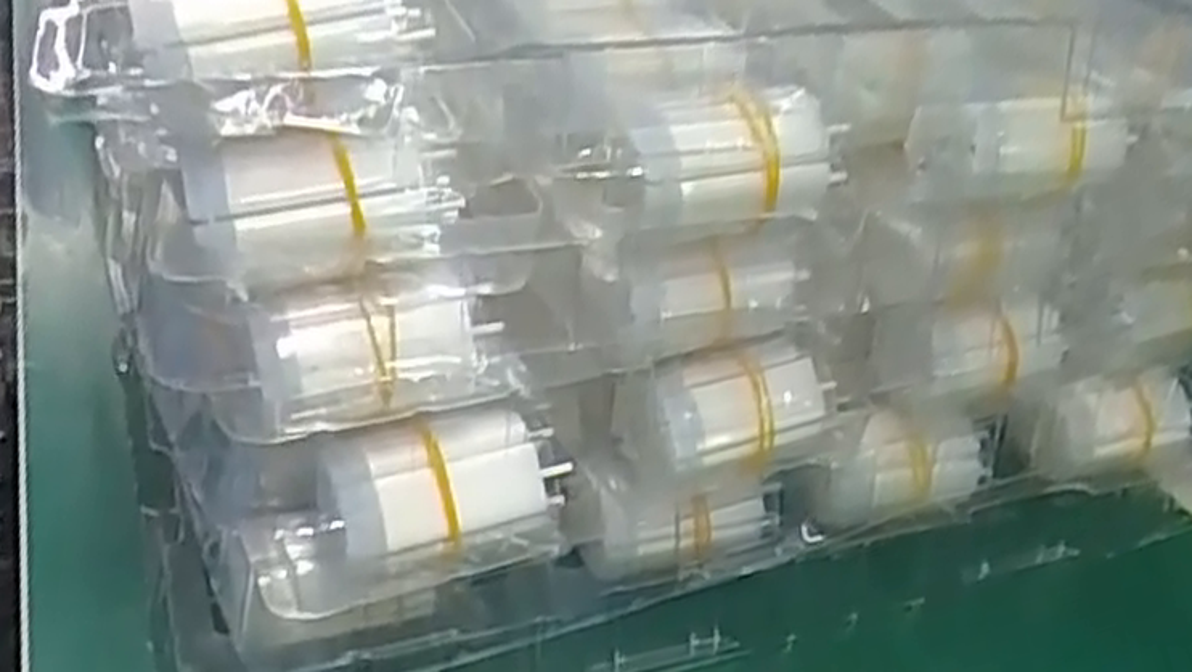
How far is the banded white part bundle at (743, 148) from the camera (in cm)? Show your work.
Endpoints: (630, 138), (829, 138)
Physical size ≈ 5.3 cm
Size in pixels = 829 − 630 = 199 px
Focal length ≈ 1160 px
Distance from the camera = focal length × physical size ÷ size in pixels = 1160 × 5.3 ÷ 199 = 30.9 cm
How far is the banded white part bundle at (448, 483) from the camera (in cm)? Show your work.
Endpoints: (319, 504), (539, 456)
Physical size ≈ 5.9 cm
Size in pixels = √((539 − 319)² + (504 − 456)²) = 225 px
Distance from the camera = focal length × physical size ÷ size in pixels = 1160 × 5.9 ÷ 225 = 30.4 cm
